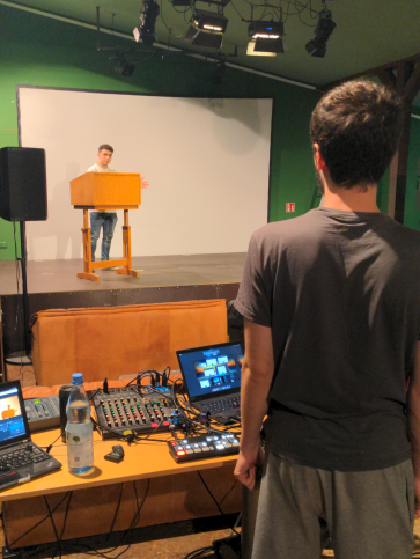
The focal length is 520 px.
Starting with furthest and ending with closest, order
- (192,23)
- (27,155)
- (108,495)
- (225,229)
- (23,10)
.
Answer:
(225,229) → (23,10) → (192,23) → (27,155) → (108,495)

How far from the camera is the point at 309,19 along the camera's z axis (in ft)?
20.0

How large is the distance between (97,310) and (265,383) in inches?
68.6

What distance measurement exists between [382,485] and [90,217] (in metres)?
5.59

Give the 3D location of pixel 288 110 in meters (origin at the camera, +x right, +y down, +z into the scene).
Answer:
(1.32, -2.84, 9.01)

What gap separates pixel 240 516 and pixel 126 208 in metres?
3.36

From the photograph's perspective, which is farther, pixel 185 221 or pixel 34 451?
pixel 185 221

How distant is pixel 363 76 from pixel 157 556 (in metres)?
7.26

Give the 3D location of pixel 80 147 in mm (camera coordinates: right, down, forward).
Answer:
(-1896, -1924, 7654)

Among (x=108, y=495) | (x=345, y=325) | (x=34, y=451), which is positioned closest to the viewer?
(x=345, y=325)

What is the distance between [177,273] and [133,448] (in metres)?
4.02

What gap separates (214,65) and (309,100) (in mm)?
1777

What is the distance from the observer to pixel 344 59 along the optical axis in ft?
24.3

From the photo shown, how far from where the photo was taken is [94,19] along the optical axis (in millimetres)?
7555

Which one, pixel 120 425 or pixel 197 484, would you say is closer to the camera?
pixel 120 425

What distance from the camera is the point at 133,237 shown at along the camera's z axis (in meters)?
8.11

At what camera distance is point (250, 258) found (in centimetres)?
119

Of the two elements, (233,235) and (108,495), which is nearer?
(108,495)

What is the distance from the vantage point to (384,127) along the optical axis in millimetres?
1107

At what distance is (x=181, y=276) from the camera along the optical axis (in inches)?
212

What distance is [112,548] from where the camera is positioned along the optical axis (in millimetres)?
2199

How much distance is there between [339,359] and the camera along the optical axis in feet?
3.73

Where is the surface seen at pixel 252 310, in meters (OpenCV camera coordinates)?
(0.10, 0.07, 1.18)
